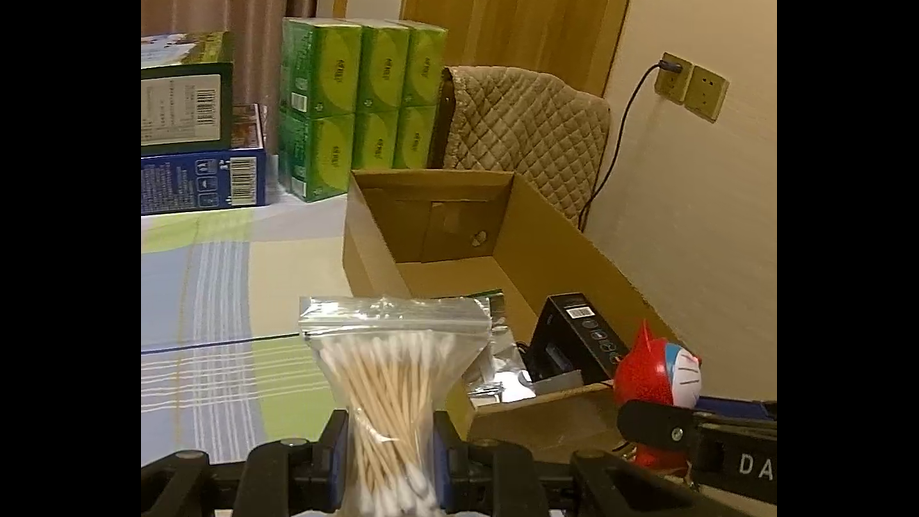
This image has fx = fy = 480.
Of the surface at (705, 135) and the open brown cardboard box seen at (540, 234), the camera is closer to the open brown cardboard box seen at (540, 234).
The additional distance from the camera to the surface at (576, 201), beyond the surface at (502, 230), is 44 centimeters.
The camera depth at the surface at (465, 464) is 10 centimeters.
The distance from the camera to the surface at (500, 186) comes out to 59 centimeters.
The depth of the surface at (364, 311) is 17 centimeters.
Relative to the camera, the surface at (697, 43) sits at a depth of 78 centimeters.
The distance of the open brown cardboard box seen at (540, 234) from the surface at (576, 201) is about 55 centimeters.
